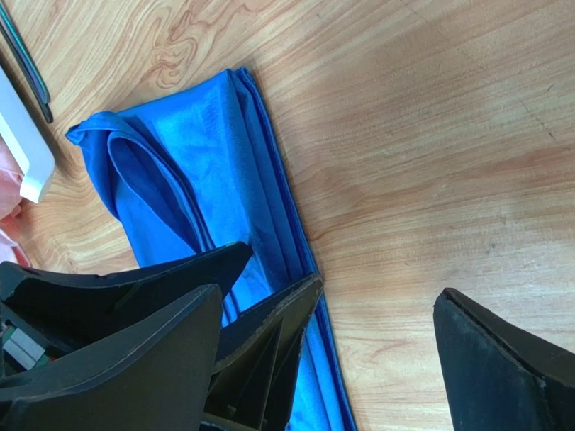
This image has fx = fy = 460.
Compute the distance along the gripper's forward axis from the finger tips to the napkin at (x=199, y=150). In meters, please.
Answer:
0.117 meters.
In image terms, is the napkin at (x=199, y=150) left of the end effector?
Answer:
Yes.
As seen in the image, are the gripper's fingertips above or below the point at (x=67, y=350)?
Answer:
Above.
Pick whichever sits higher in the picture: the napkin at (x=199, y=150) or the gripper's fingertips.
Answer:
The napkin at (x=199, y=150).
